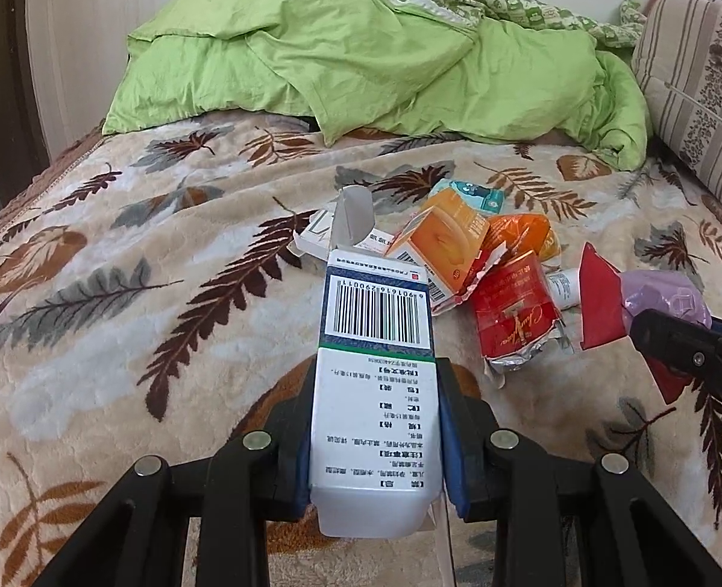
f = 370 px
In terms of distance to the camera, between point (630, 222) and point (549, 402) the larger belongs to point (630, 222).
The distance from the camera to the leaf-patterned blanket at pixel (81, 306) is 23.3 cm.
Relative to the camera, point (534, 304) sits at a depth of 20.5 cm.
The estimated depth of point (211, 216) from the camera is 32.3 cm.
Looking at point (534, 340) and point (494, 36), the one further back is point (494, 36).
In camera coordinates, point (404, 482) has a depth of 8.2 cm.
